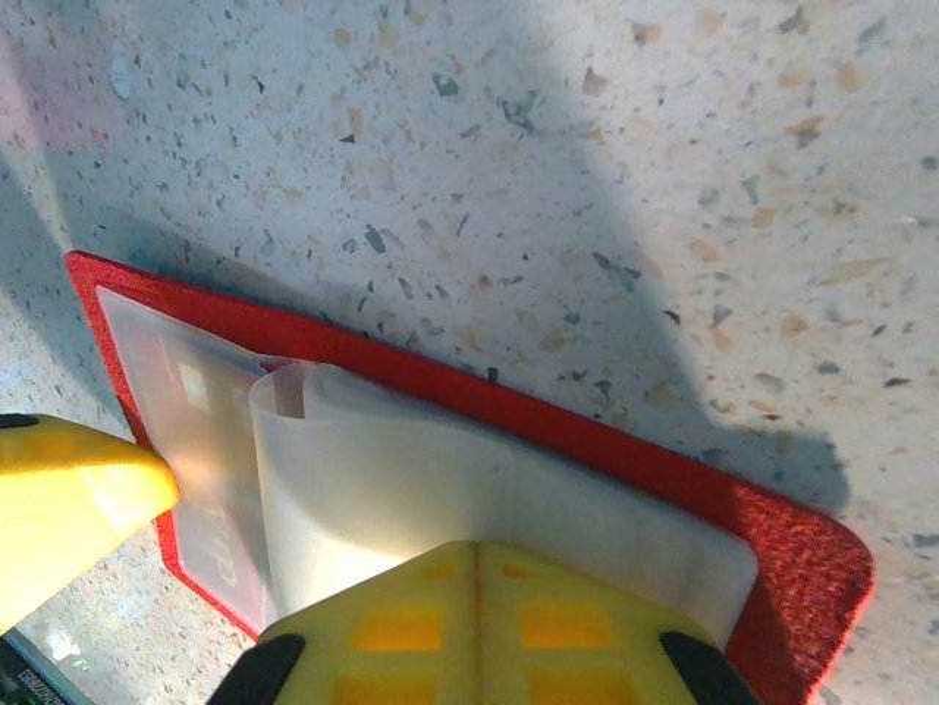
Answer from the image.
Query: Need to align with the card holder at (798, 566): what's my horizontal and vertical correction?
[A] right: 3.9 centimetres and up: 1.8 centimetres
[B] left: 3.9 centimetres and up: 1.8 centimetres
Result: [A]
